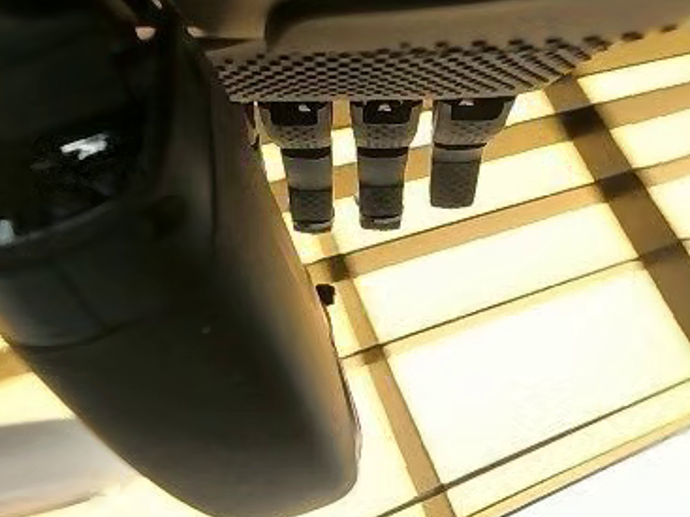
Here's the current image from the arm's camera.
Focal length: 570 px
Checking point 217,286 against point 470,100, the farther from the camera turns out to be point 470,100.
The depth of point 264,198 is 2.7 in.
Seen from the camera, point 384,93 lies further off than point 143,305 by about 1.3 in.
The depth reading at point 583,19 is 2.5 in.
